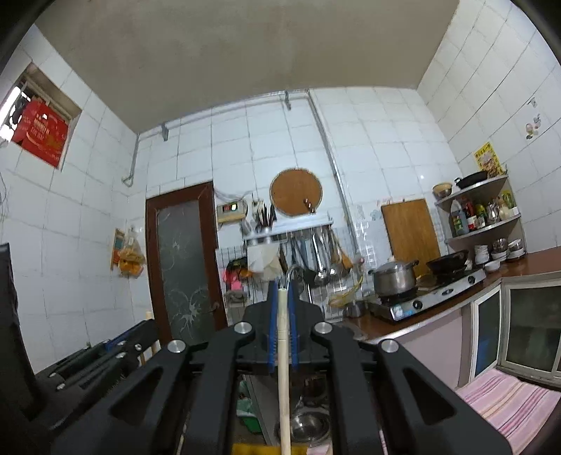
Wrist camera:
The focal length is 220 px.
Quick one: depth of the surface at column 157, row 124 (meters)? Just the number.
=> 1.71
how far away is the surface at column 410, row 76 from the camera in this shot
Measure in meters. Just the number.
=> 1.54
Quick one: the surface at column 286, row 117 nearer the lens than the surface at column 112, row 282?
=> Nope
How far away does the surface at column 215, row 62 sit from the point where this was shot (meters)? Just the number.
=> 1.26
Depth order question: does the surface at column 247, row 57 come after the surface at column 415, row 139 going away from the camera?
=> Nope
